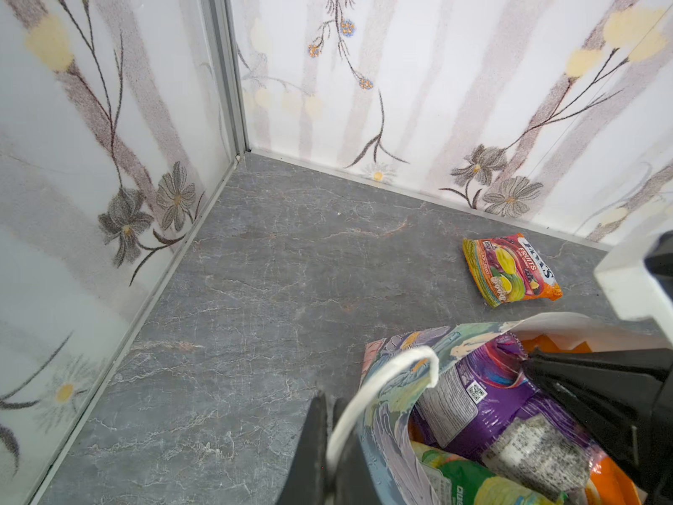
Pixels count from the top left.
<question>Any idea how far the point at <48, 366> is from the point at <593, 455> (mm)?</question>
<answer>494</answer>
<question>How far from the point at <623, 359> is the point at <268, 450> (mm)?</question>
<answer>347</answer>
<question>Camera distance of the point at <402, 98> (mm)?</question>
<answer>480</answer>
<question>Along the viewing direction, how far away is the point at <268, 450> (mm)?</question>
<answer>341</answer>
